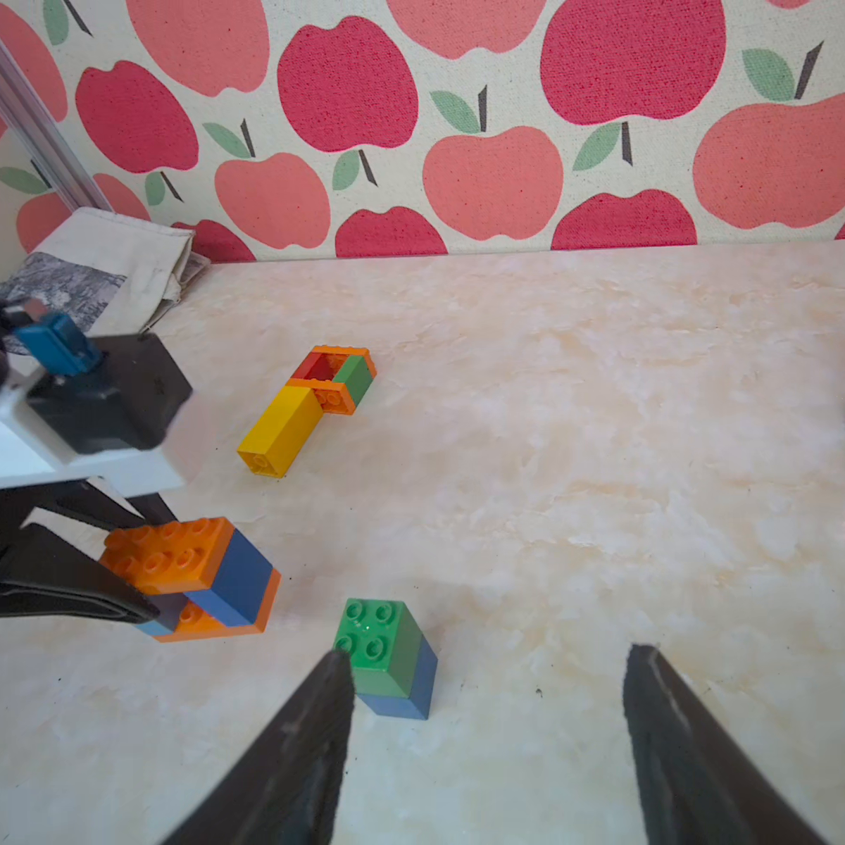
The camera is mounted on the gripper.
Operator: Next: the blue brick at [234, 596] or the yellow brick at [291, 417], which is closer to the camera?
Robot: the blue brick
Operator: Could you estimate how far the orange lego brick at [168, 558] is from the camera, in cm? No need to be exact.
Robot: 22 cm
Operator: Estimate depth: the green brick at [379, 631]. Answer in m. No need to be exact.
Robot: 0.24 m
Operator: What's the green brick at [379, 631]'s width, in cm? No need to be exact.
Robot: 5 cm
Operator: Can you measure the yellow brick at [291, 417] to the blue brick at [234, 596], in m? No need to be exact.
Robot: 0.21 m
